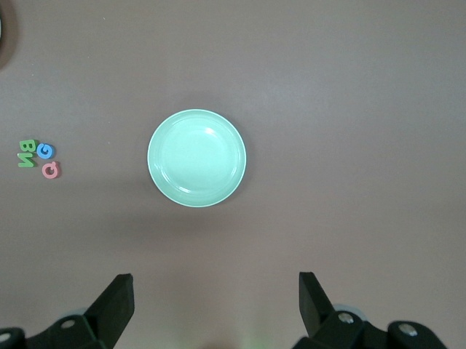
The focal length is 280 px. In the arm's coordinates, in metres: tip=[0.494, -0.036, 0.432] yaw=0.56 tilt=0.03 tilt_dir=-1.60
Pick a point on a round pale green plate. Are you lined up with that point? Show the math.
Round pale green plate: pixel (196, 153)
Going straight down, the gripper lands at: (230, 175)
Error right in the image ~ -0.069 m
Error up in the image ~ 0.048 m
Image right, in the arm's axes = (cos(yaw), sin(yaw)) = (cos(0.56), sin(0.56)) = (0.847, 0.531)
Image up, in the arm's axes = (-sin(yaw), cos(yaw)) = (-0.531, 0.847)
Move = error right * image right + error up * image up = -0.069 * (0.847, 0.531) + 0.048 * (-0.531, 0.847) = (-0.084, 0.004) m
Target = tip + move = (0.494, -0.036) + (-0.084, 0.004) = (0.410, -0.032) m
Distance to move = sqrt((-0.084)**2 + 0.004**2) = 0.084 m
Lined up (within 0.02 m)? 0.084 >= 0.02, so no
